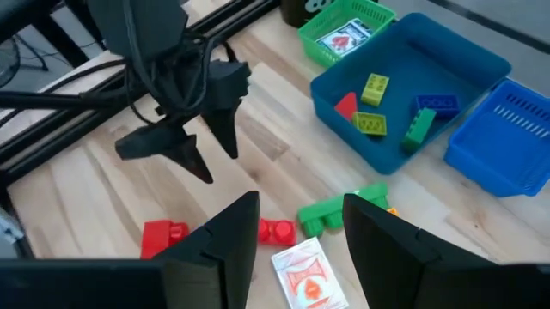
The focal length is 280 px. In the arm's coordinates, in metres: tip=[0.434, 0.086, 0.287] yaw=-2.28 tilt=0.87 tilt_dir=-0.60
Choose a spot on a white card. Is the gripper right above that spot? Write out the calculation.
White card: pixel (300, 270)
Where the gripper would land: (312, 275)
Error right in the image ≈ -0.014 m
Error up in the image ≈ 0.006 m
Image right, in the arm's axes = (cos(yaw), sin(yaw)) = (cos(-2.28), sin(-2.28)) = (-0.651, -0.759)
Image up, in the arm's axes = (-sin(yaw), cos(yaw)) = (0.759, -0.651)
Move = error right * image right + error up * image up = -0.014 * (-0.651, -0.759) + 0.006 * (0.759, -0.651) = (0.014, 0.007) m
Goal = tip + move = (0.434, 0.086) + (0.014, 0.007) = (0.448, 0.093) m
Distance to move = sqrt(0.014^2 + 0.007^2) = 0.016 m
Lined up (within 0.02 m)? 0.016 < 0.02, so yes
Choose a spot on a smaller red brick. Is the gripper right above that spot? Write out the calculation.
Smaller red brick: pixel (277, 231)
Where the gripper would land: (312, 275)
Error right in the image ≈ -0.041 m
Error up in the image ≈ 0.051 m
Image right, in the arm's axes = (cos(yaw), sin(yaw)) = (cos(-2.28), sin(-2.28)) = (-0.651, -0.759)
Image up, in the arm's axes = (-sin(yaw), cos(yaw)) = (0.759, -0.651)
Move = error right * image right + error up * image up = -0.041 * (-0.651, -0.759) + 0.051 * (0.759, -0.651) = (0.065, -0.002) m
Goal = tip + move = (0.434, 0.086) + (0.065, -0.002) = (0.499, 0.084) m
Distance to move = sqrt(0.065^2 + (-0.002)^2) = 0.065 m
Lined up (within 0.02 m)? 0.065 >= 0.02, so no
